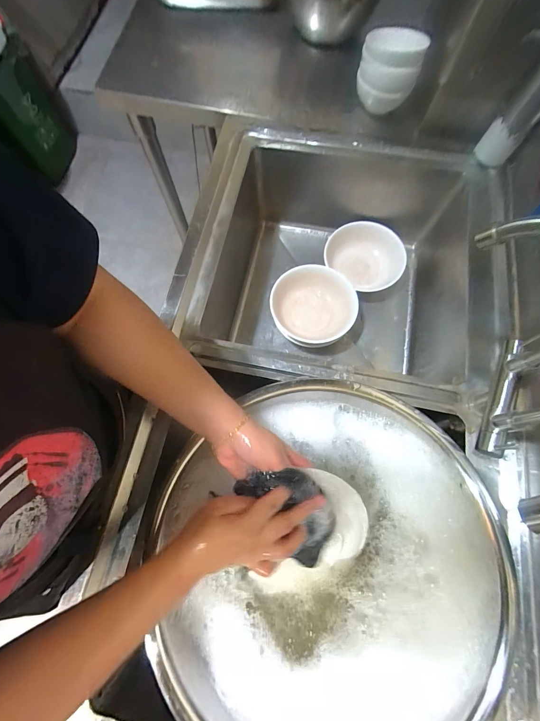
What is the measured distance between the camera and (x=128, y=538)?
1.399 feet

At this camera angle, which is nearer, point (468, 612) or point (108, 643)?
point (108, 643)

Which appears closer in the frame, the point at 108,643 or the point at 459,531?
the point at 108,643

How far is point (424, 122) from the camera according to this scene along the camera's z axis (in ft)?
2.03

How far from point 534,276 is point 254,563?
60.0 centimetres

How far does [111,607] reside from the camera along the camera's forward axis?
0.29m

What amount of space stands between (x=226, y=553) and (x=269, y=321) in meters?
0.54

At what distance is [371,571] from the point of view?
1.319ft

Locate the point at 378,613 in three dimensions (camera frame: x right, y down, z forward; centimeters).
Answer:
(13.2, 30.9, 37.3)

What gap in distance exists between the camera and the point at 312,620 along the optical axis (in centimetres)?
38.7

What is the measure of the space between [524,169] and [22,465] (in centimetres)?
83.4

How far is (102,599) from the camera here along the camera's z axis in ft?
0.95

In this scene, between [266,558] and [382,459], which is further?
[382,459]

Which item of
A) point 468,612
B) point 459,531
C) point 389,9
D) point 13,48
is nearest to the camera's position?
point 468,612

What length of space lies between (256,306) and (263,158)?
1.075ft

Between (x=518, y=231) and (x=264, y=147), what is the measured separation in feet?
1.84

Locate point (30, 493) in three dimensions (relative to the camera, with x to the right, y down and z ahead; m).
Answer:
(-0.173, 0.096, 0.220)

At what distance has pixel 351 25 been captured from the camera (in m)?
0.69

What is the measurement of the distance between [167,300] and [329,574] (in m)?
0.48

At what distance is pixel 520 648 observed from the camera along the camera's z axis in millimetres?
373

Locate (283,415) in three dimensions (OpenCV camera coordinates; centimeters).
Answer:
(2.0, 8.2, 45.5)

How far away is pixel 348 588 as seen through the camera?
39.5cm

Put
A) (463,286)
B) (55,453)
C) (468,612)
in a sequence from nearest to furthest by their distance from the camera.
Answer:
(55,453) → (468,612) → (463,286)
